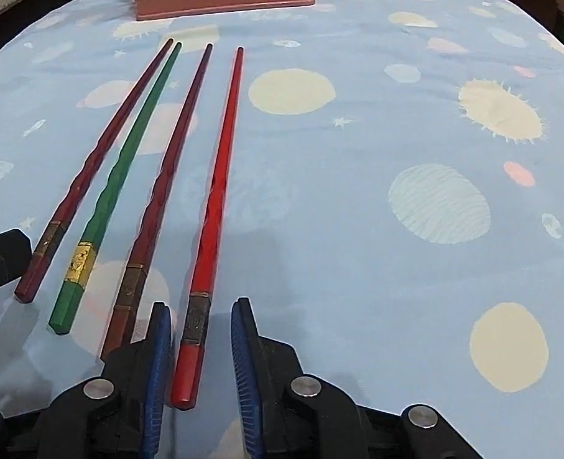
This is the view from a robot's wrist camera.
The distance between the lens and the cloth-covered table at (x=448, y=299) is 0.134 m.
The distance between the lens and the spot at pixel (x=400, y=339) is 0.125 m.
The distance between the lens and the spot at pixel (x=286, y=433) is 0.071 m.
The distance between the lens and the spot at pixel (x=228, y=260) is 0.147 m.
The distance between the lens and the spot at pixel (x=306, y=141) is 0.192 m.
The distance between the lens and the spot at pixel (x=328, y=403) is 0.076 m.
